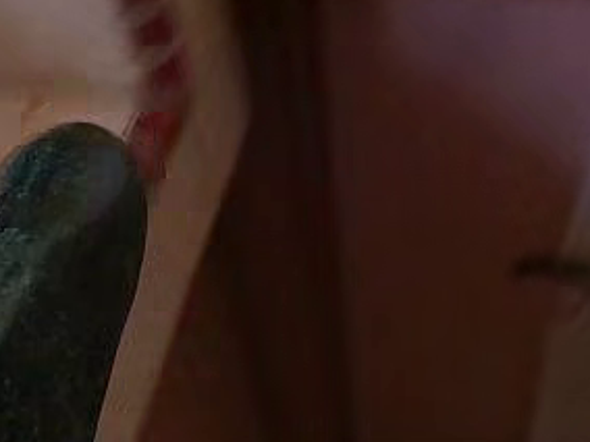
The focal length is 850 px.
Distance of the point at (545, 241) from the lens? From where the picture was taken, the point at (545, 241) is about 457 mm away.
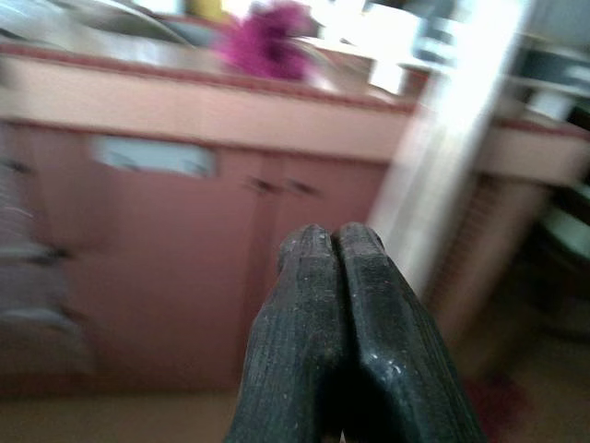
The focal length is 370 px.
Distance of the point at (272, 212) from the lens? From where the picture was taken, the point at (272, 212) is about 579 mm away.
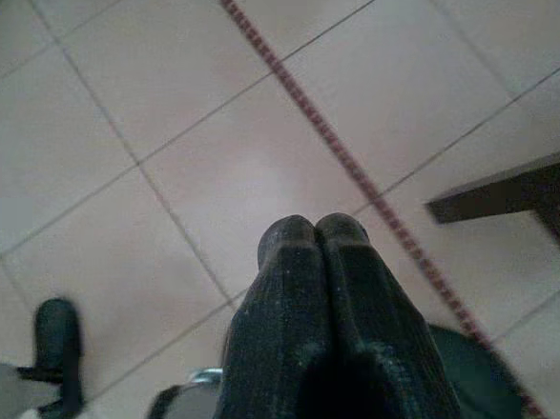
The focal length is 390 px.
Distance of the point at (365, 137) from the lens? From where the picture was taken, the point at (365, 137) is about 680 mm away.
